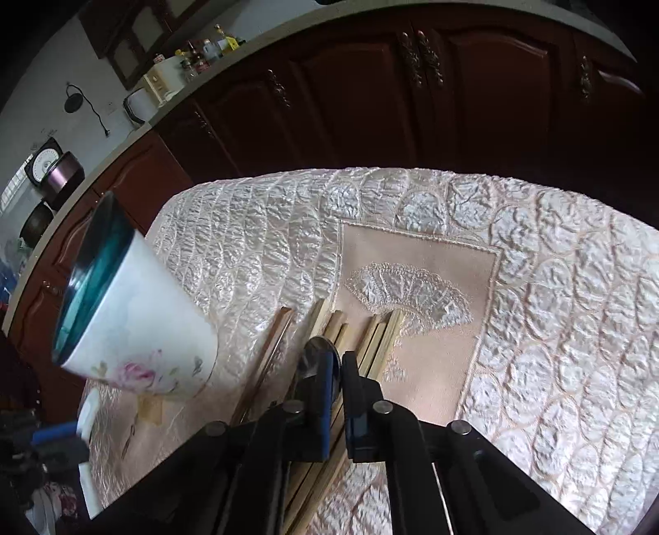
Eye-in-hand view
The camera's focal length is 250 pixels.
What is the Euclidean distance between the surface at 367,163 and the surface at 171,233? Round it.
about 65 centimetres

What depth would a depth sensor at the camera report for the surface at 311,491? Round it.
about 11 centimetres

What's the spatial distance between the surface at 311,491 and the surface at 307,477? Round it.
about 1 centimetre

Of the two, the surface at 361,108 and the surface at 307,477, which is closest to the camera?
the surface at 307,477

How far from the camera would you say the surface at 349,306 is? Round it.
about 17 centimetres

